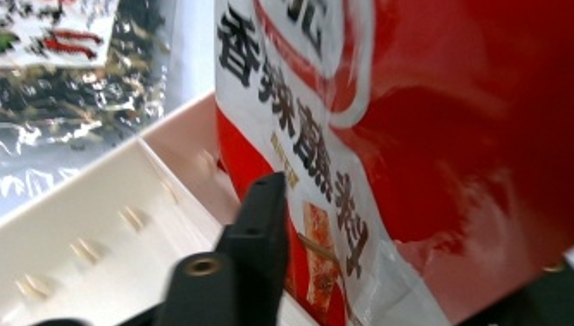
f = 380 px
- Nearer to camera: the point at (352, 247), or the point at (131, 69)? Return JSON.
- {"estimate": "point at (352, 247)"}
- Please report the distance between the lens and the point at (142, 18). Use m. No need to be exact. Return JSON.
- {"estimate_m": 0.28}
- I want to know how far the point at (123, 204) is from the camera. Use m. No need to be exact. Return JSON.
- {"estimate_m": 0.19}
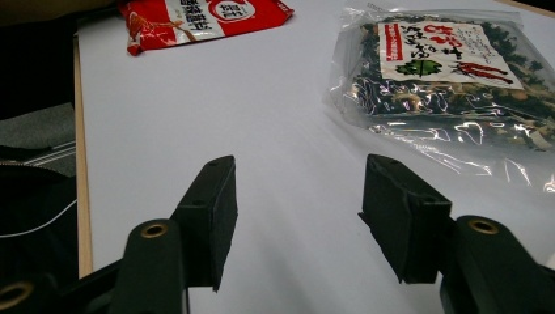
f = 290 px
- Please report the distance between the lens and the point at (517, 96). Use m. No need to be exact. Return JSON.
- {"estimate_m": 0.20}
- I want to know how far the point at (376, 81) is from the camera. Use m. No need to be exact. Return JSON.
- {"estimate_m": 0.22}
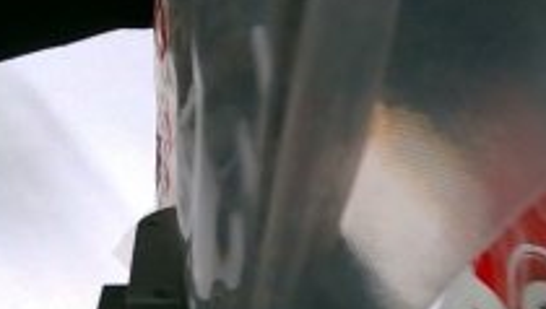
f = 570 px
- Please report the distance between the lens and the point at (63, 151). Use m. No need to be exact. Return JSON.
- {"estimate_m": 0.52}
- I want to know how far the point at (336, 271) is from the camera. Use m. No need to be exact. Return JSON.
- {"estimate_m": 0.06}
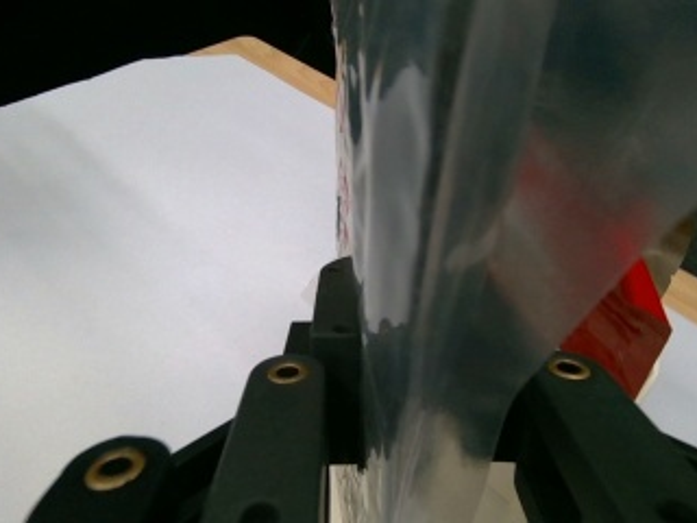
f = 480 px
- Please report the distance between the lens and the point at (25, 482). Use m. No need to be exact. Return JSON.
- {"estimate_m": 0.29}
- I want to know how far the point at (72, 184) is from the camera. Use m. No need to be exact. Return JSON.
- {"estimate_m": 0.48}
